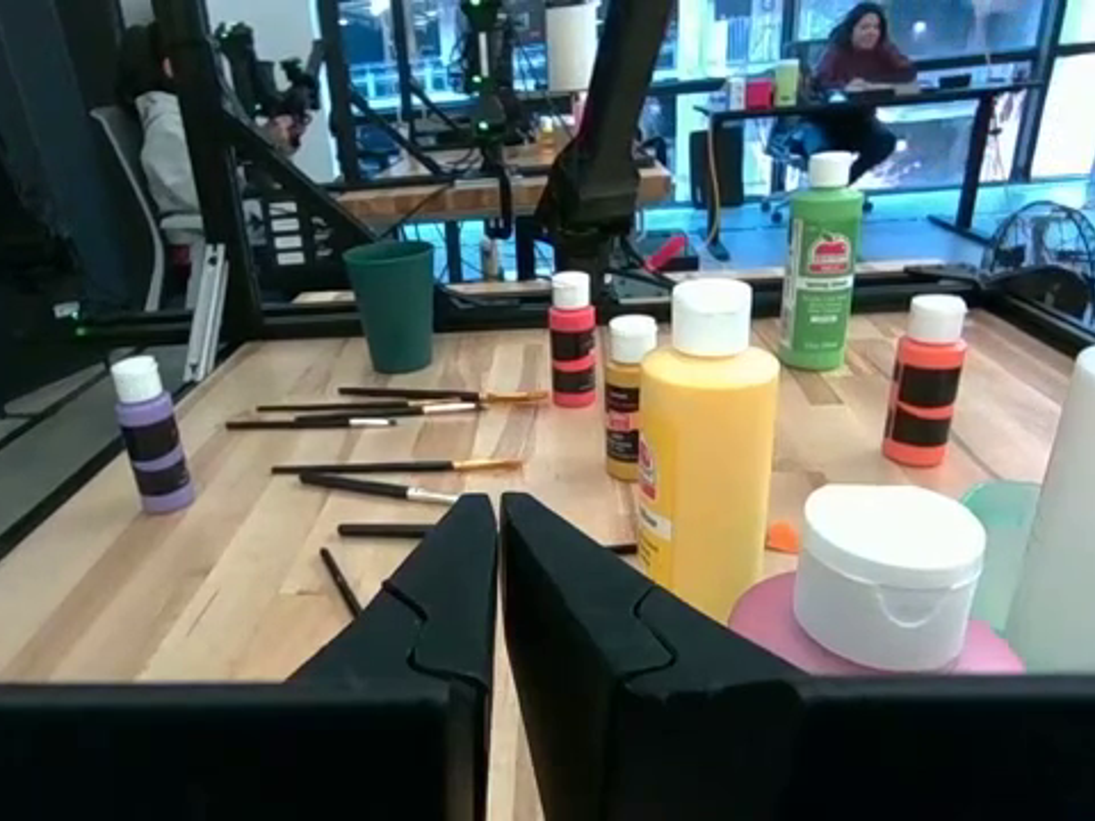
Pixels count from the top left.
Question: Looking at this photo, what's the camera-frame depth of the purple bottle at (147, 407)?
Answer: 0.457 m

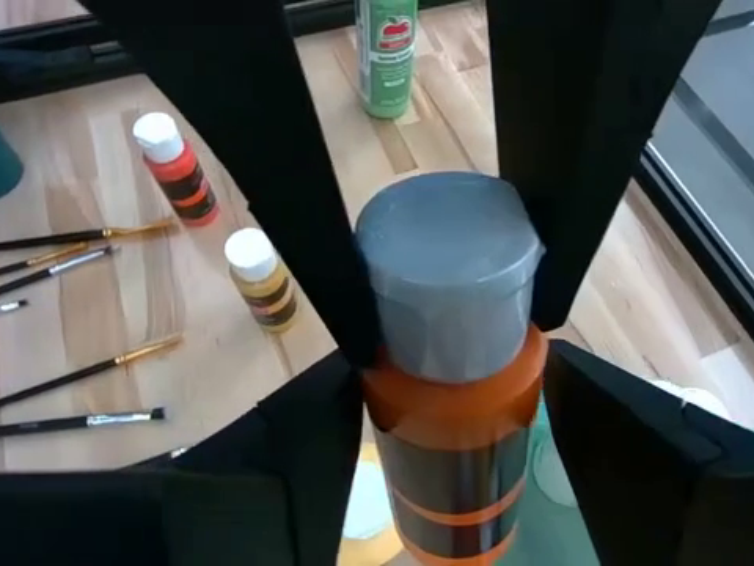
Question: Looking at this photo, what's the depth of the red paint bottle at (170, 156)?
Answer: 0.356 m

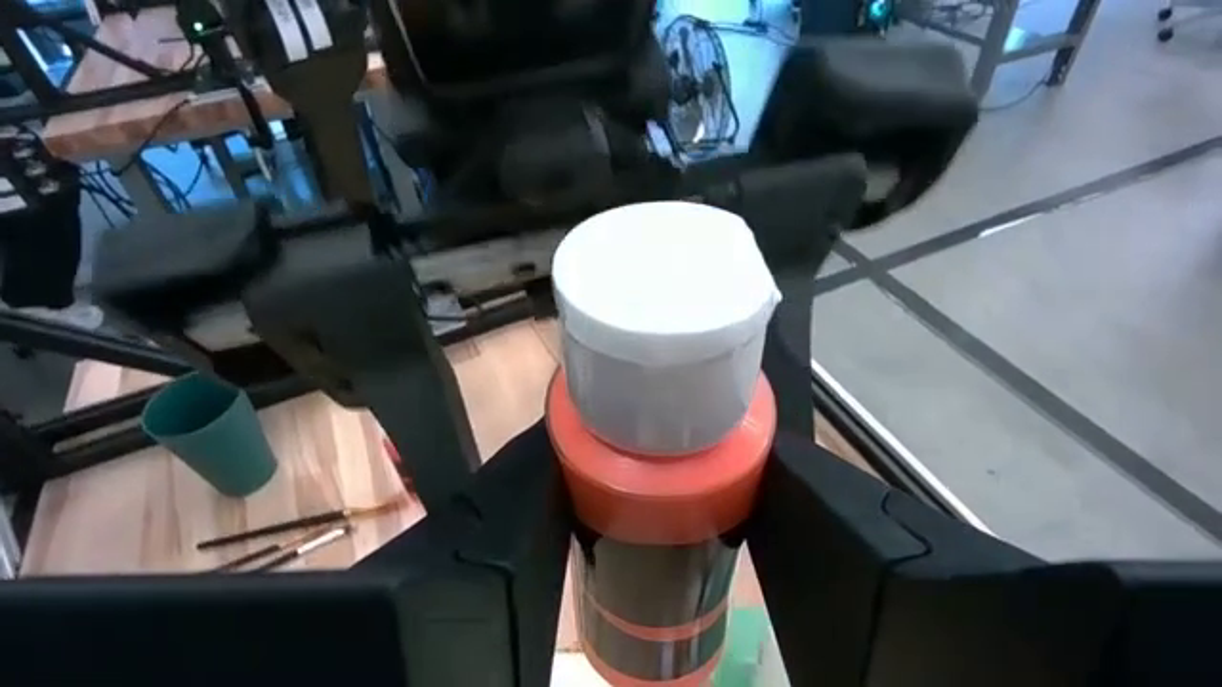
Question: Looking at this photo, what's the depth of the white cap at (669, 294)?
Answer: 0.068 m

